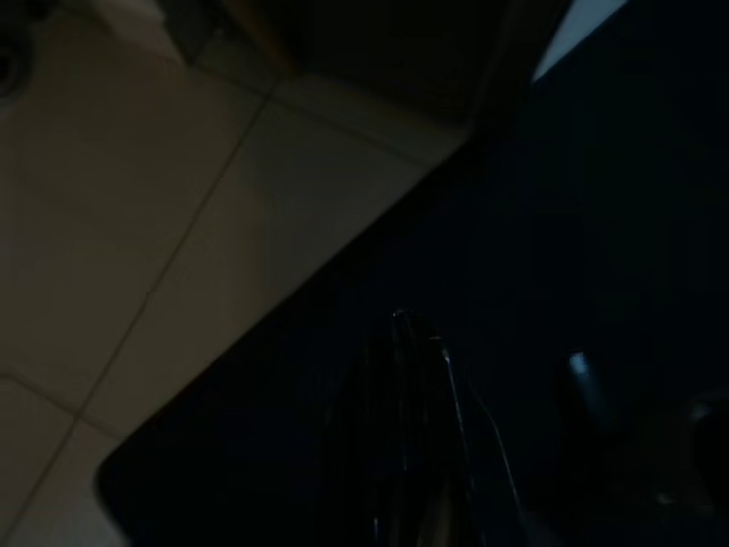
The estimated depth of point x=116, y=90 from the camera is 87 cm.
The depth of point x=429, y=132 is 83 cm.
Point x=130, y=229 appears at a camera distance of 80 cm.
Point x=109, y=438 appears at a camera distance of 72 cm.
